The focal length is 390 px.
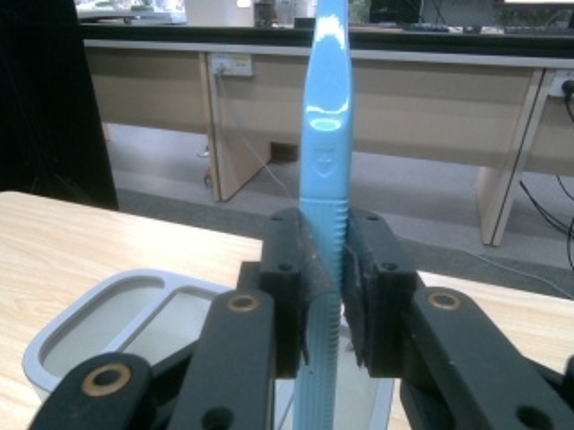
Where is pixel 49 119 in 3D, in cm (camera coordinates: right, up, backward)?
(-77.3, 31.3, -126.0)

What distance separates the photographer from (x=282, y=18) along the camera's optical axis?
1.277m

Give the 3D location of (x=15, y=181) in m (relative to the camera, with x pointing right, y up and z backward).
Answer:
(-0.860, 0.105, -1.225)

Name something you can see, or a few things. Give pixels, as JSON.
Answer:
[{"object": "handle", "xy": [327, 180]}]

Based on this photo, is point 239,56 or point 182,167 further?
point 182,167

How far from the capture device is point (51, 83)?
3.981 feet

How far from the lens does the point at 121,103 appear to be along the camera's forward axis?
157.9cm

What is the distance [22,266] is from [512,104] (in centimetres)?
127.8

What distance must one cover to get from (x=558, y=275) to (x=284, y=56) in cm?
117.4

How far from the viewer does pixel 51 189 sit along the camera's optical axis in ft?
4.323

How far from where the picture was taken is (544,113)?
117.3 cm

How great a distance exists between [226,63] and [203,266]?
1.148 meters

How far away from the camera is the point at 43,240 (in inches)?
17.11

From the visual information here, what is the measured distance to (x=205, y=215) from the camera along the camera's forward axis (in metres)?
1.618

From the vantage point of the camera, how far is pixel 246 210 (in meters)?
1.648

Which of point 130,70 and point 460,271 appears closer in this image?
point 460,271

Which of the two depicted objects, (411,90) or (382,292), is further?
(411,90)

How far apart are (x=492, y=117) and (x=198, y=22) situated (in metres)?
0.999
